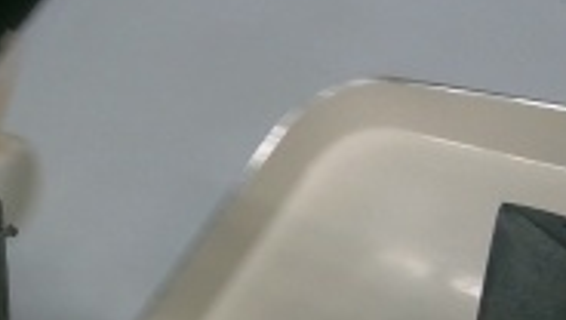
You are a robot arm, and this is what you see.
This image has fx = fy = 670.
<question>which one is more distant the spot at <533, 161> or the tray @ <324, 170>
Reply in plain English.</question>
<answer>Seen from the camera, of the spot at <533, 161> and the tray @ <324, 170> the further one is the tray @ <324, 170>.</answer>
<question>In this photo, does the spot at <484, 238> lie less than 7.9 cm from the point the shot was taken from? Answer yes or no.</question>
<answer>No.</answer>
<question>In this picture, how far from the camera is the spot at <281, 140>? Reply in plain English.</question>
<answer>From where the picture was taken, the spot at <281, 140> is about 23.4 cm away.</answer>
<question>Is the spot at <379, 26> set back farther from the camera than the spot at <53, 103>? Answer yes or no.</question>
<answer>No.</answer>
